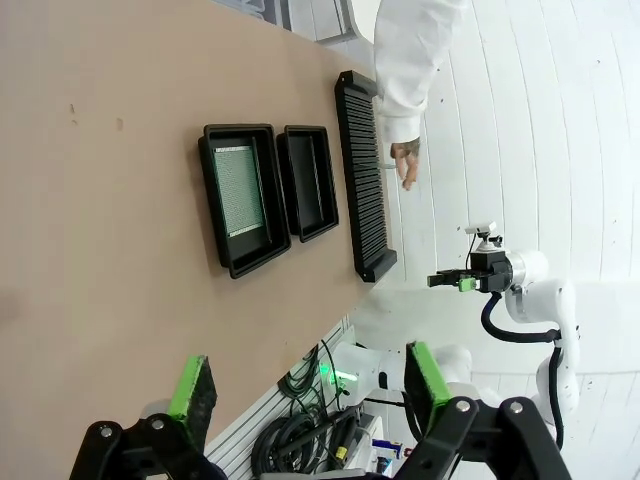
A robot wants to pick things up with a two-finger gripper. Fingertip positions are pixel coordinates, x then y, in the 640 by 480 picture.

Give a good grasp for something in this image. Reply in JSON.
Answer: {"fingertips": [[230, 121], [236, 143]]}

